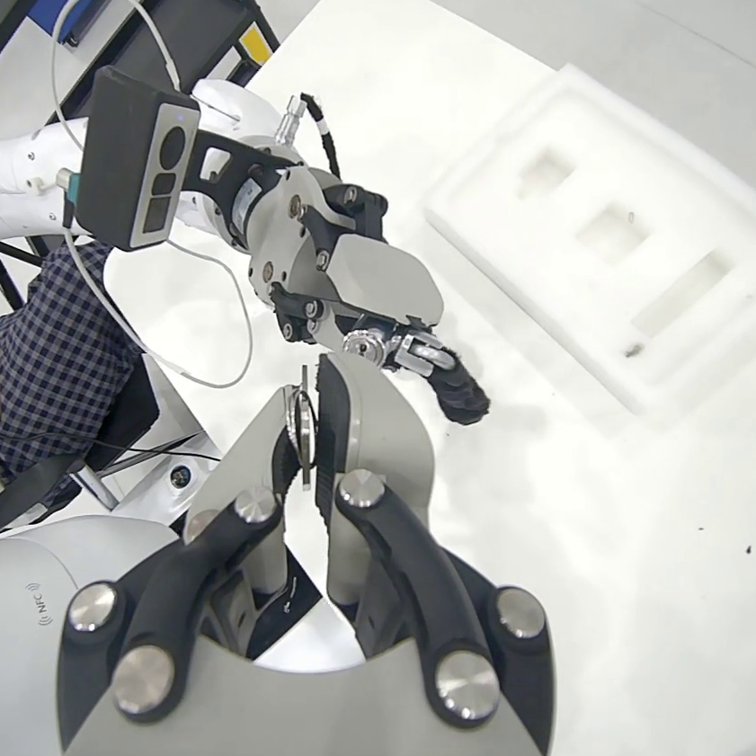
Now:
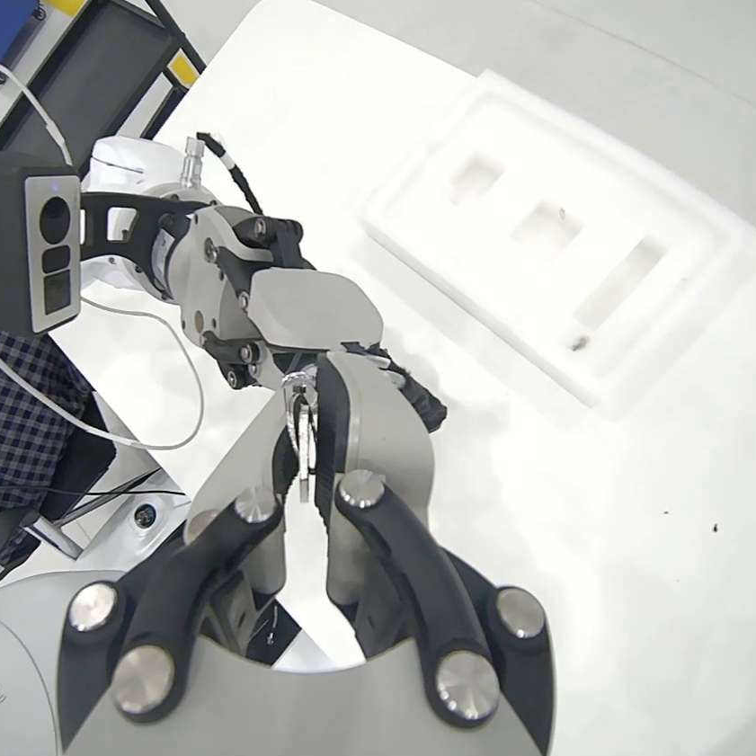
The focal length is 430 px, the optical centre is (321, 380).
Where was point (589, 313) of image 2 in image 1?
[647, 320]
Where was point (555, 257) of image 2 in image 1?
[619, 261]
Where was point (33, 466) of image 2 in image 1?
[83, 418]
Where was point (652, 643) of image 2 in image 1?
[670, 655]
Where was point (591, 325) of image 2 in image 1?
[647, 333]
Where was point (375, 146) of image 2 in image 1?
[444, 133]
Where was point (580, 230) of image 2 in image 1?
[648, 236]
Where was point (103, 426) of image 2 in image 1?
[150, 388]
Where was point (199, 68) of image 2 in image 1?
[272, 45]
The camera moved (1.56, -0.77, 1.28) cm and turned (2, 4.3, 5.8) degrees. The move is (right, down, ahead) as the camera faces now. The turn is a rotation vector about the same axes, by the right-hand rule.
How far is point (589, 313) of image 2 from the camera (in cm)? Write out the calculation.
Same point in image 1: (647, 320)
Lens distortion: too large to triangulate
Estimated depth ≈ 39.7 cm
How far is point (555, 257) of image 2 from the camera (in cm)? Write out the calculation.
Same point in image 1: (619, 261)
Lens distortion: too large to triangulate
Estimated depth ≈ 41.3 cm
